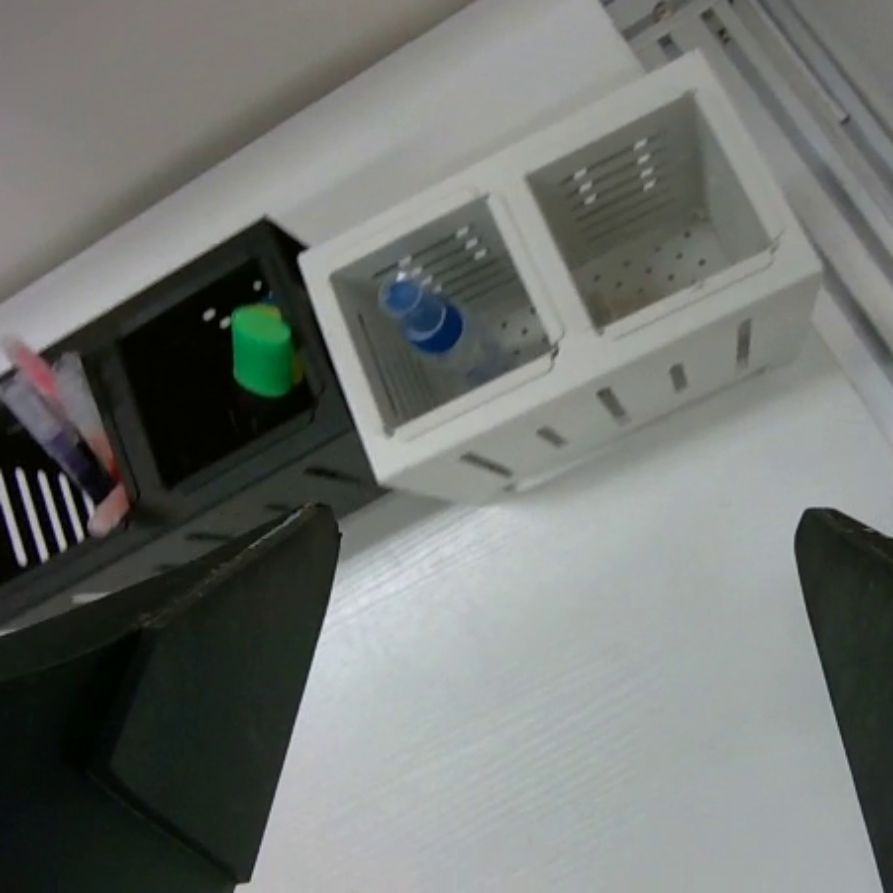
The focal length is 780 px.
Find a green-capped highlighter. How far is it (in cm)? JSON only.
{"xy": [262, 349], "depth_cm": 31.3}
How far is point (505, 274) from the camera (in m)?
0.389
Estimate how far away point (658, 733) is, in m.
0.390
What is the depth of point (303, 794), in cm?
41.9
